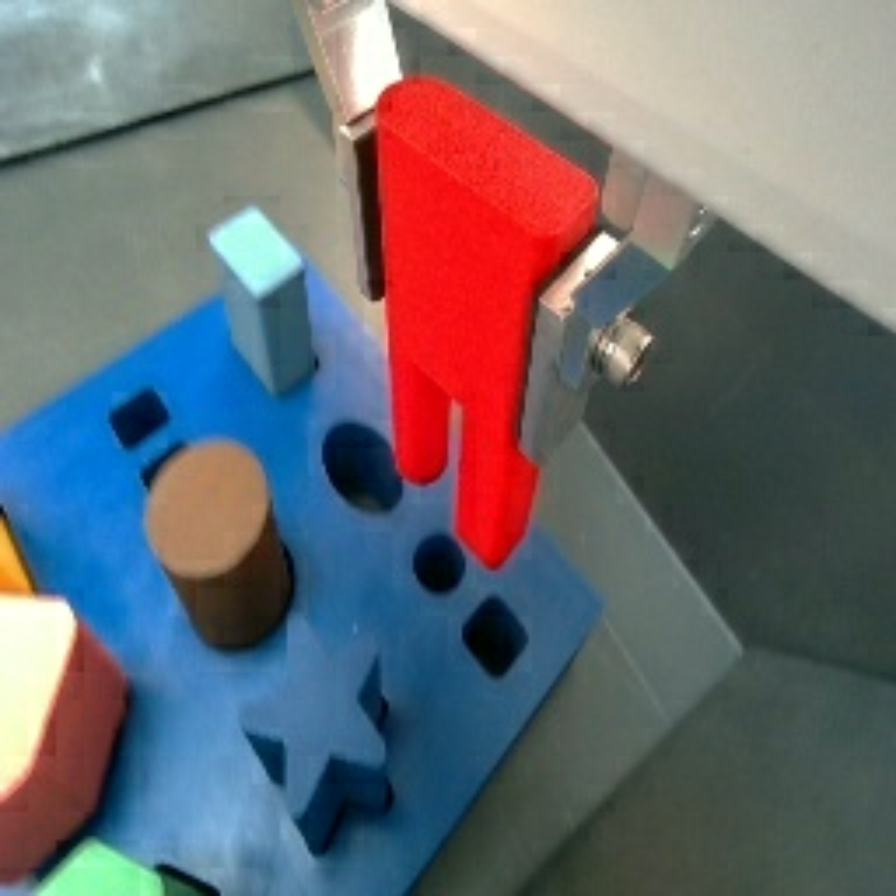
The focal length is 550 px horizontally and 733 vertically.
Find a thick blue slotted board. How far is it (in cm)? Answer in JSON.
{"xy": [183, 789], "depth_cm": 19.0}
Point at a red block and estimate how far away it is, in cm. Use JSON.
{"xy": [477, 211], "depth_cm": 11.1}
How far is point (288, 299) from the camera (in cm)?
24.3
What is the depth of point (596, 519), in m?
0.311
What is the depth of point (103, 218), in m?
0.395
